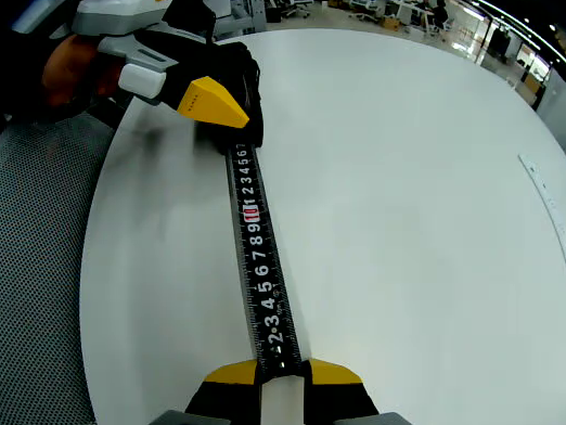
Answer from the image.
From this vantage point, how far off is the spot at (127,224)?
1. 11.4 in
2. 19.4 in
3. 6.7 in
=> 3
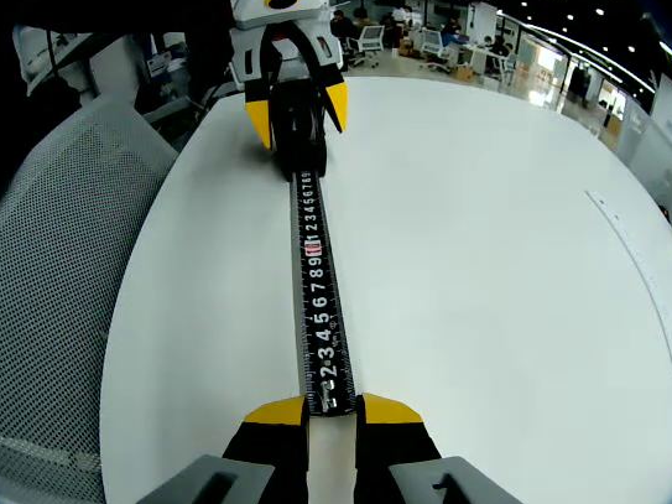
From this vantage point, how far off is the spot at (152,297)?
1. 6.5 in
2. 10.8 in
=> 1
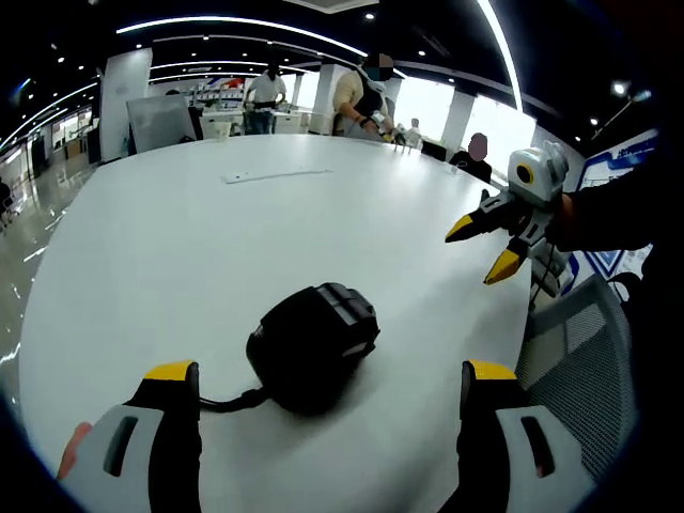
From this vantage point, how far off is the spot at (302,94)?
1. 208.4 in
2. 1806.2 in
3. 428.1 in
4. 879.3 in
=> 1
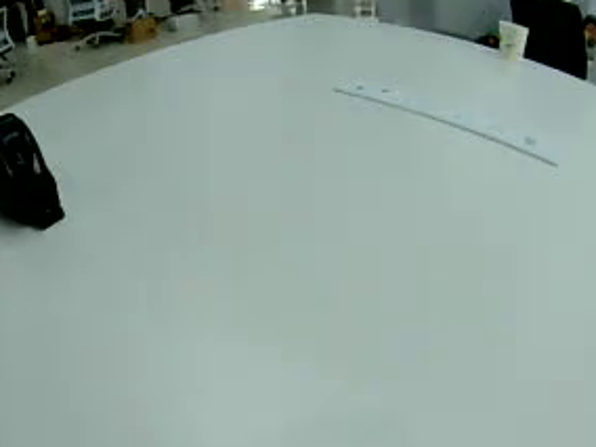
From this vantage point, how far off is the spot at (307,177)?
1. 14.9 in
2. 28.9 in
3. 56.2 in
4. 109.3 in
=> 1
